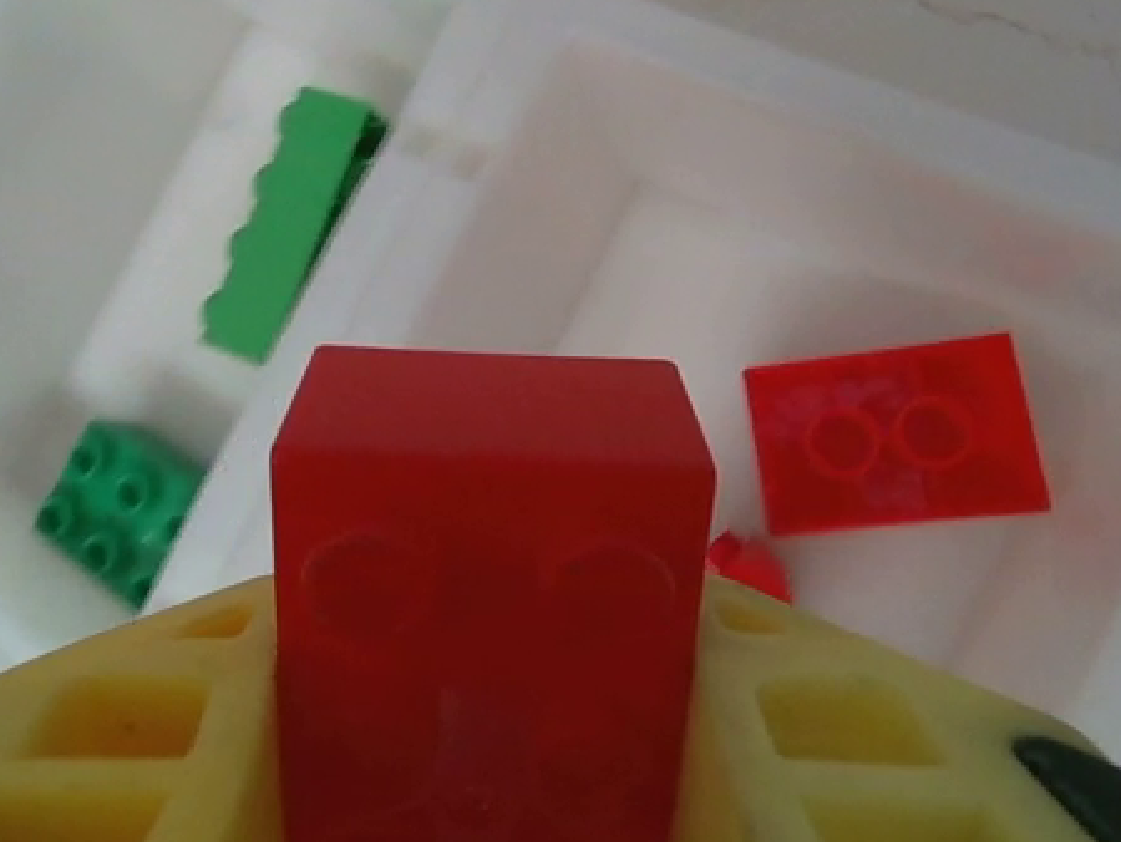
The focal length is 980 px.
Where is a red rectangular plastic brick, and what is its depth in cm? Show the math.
Pixel: (489, 519)
Endpoints: (277, 610), (696, 610)
Size in pixels = 696 − 277 = 419 px
Actual size ≈ 3.1 cm
Distance = focal length × actual size / size in pixels = 980 × 3.1 / 419 = 7.3 cm
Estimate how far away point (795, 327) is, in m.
0.21
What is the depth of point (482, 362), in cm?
8.7
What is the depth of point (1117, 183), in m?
0.13
